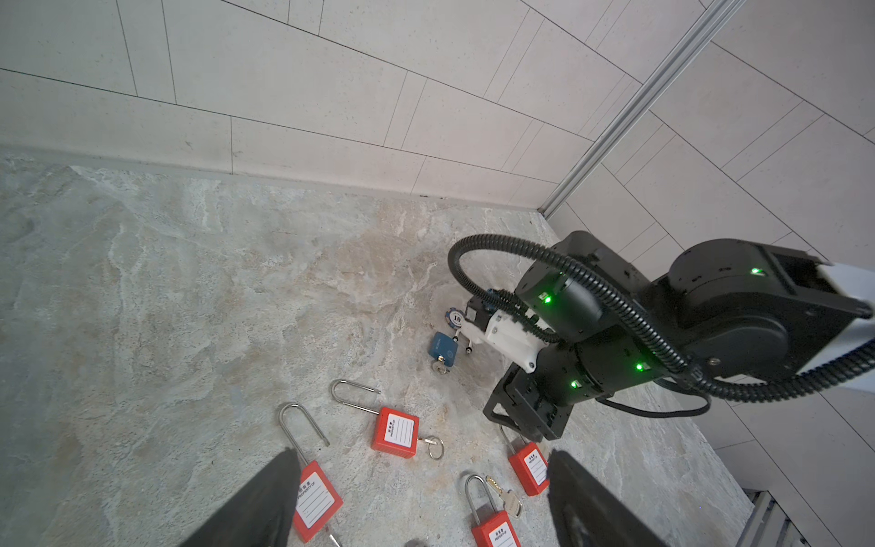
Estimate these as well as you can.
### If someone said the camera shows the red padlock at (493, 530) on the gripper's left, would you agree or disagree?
Disagree.

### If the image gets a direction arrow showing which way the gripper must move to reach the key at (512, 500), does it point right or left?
Right.

